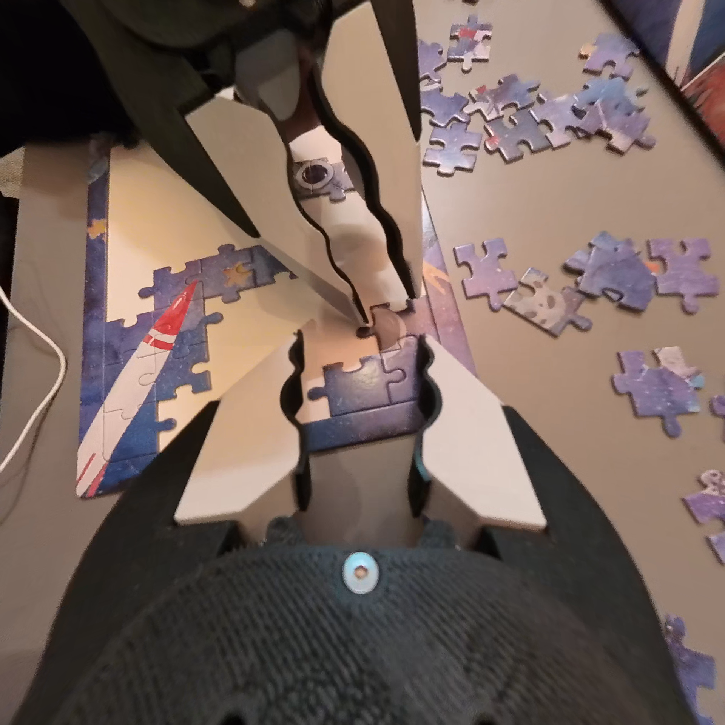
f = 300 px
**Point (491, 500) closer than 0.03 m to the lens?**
no

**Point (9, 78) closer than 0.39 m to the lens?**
yes

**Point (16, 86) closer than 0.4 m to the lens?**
yes

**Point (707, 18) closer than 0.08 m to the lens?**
no

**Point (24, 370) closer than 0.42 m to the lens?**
yes

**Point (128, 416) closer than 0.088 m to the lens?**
no

